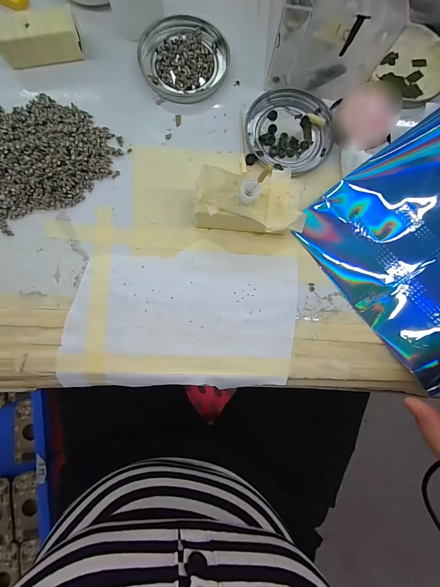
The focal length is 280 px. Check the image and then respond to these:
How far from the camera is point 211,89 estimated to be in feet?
0.843

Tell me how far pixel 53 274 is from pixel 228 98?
0.715ft

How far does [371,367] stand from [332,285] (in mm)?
76

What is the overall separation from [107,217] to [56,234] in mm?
44

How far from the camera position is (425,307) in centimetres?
23.2

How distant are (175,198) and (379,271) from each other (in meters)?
0.185

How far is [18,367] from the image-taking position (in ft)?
0.707

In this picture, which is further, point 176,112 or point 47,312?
point 176,112

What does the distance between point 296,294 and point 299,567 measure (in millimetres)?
194

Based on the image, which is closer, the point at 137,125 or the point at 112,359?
the point at 112,359

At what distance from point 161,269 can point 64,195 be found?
10.0 centimetres

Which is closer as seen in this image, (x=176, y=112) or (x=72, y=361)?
(x=72, y=361)

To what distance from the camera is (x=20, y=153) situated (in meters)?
0.233

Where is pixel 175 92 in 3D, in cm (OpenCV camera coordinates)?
(-4.0, -18.1, 25.4)

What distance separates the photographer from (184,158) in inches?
9.78

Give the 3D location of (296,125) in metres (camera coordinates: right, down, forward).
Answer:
(0.070, -0.153, 0.258)

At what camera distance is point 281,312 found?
0.239m

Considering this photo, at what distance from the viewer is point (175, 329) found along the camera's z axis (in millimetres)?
232

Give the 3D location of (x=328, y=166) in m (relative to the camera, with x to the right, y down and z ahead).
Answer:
(0.097, -0.114, 0.254)

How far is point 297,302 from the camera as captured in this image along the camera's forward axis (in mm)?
241

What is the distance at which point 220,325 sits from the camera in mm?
235
